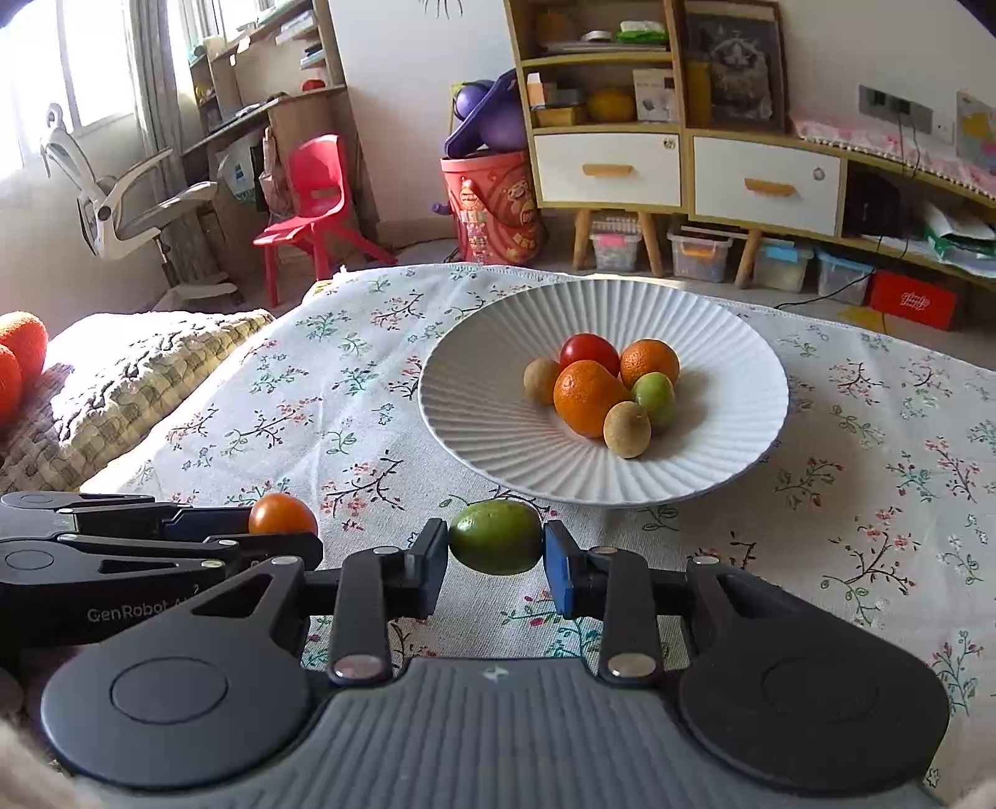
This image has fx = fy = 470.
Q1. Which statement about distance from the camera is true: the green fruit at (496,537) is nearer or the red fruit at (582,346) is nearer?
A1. The green fruit is nearer

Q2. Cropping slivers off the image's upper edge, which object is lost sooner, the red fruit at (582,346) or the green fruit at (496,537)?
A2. The red fruit

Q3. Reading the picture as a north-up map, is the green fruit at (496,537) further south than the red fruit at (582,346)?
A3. Yes

